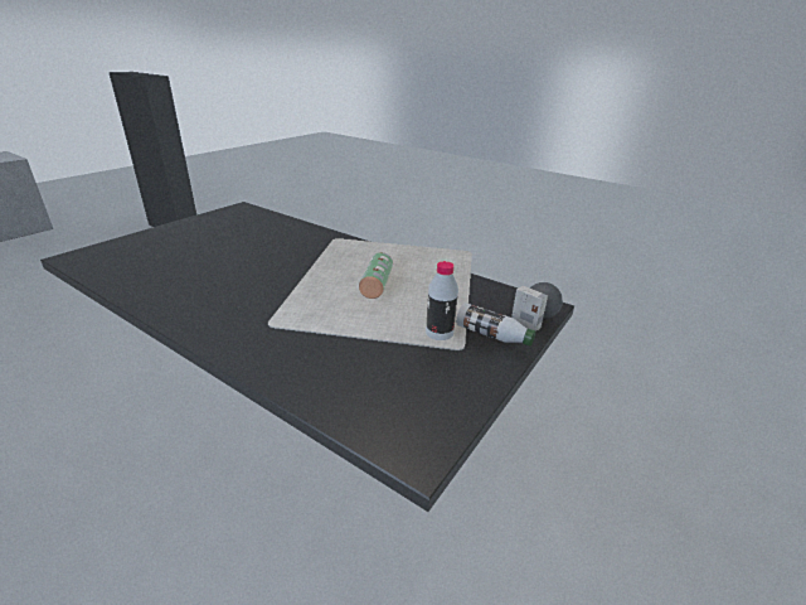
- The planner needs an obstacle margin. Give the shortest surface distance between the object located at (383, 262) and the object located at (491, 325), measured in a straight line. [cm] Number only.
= 17.6
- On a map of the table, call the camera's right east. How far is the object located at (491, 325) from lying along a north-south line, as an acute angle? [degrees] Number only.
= 59
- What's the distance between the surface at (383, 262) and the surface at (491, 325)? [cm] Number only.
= 30.1
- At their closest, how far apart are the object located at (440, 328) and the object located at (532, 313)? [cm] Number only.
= 12.8
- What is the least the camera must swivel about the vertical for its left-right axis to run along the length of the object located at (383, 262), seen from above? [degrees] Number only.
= 82
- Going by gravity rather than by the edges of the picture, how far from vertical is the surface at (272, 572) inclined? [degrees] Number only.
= 90
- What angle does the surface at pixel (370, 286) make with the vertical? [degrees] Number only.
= 1
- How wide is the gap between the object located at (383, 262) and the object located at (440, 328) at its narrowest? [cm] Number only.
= 13.4
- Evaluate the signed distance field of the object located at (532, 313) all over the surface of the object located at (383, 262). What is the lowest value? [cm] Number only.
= 26.6
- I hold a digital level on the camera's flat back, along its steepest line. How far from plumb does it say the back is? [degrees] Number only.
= 30
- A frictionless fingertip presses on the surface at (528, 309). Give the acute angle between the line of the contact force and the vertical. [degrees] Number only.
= 90
